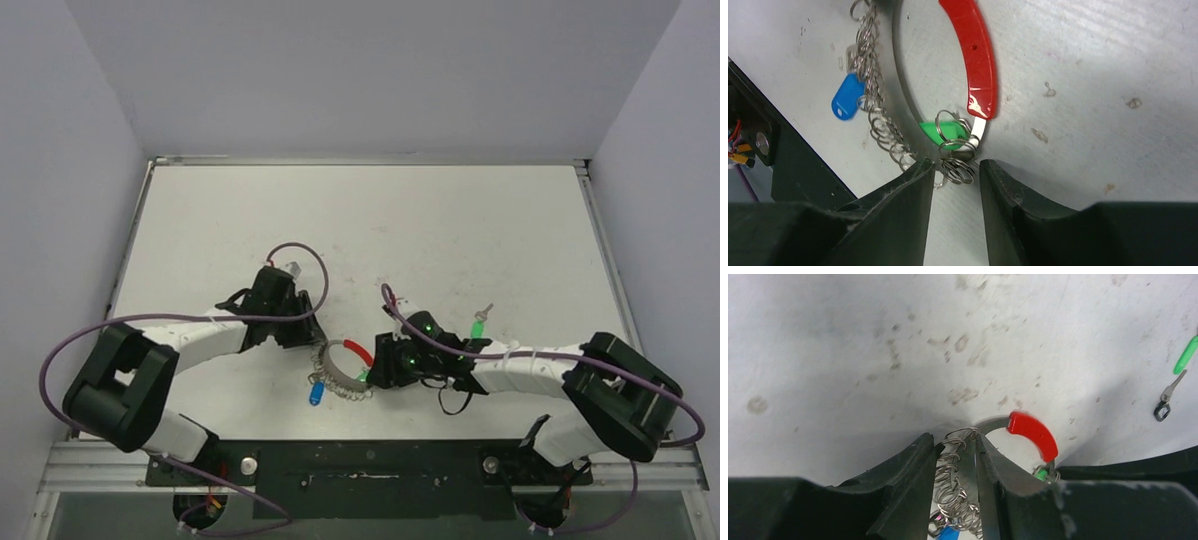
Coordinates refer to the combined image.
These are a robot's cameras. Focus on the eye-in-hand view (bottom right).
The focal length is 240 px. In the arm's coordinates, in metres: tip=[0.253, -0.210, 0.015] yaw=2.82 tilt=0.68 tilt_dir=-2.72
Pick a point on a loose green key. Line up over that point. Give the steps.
Loose green key: at (1186, 354)
Going straight down, the gripper lands at: (947, 430)
Error right in the image ≈ 0.327 m
Error up in the image ≈ 0.015 m
Image right, in the arm's axes = (cos(yaw), sin(yaw)) = (cos(2.82), sin(2.82)) = (-0.949, 0.316)
Image up, in the arm's axes = (-sin(yaw), cos(yaw)) = (-0.316, -0.949)
Move = error right * image right + error up * image up = 0.327 * (-0.949, 0.316) + 0.015 * (-0.316, -0.949) = (-0.315, 0.089) m
New position = tip + move = (0.253, -0.210) + (-0.315, 0.089) = (-0.062, -0.121) m
Distance to move = sqrt((-0.315)^2 + 0.089^2) = 0.327 m
Lined up before moving (within 0.02 m)? 0.327 >= 0.02, so no
